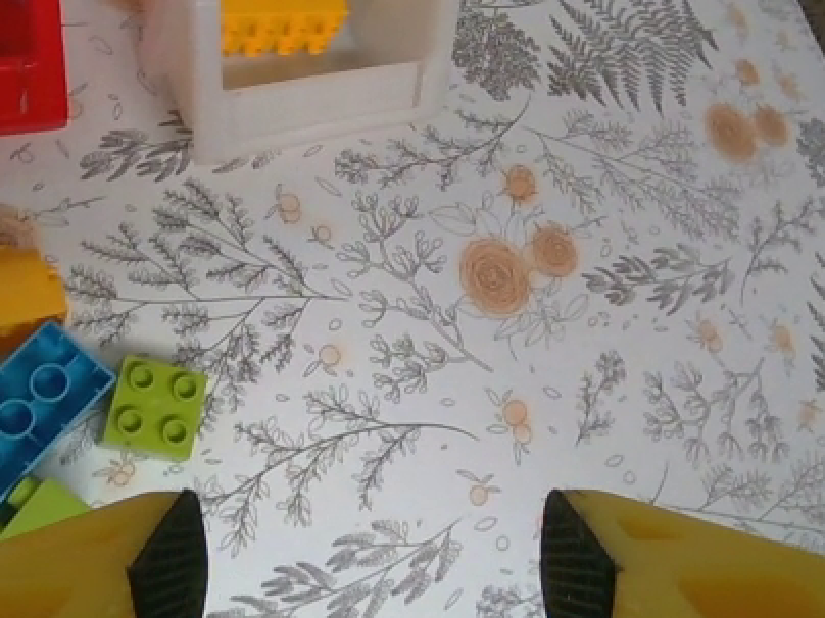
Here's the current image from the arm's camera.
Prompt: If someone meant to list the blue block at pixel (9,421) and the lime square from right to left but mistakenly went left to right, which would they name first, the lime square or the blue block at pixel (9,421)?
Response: the blue block

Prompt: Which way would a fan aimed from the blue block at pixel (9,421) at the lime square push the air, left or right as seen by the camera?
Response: right

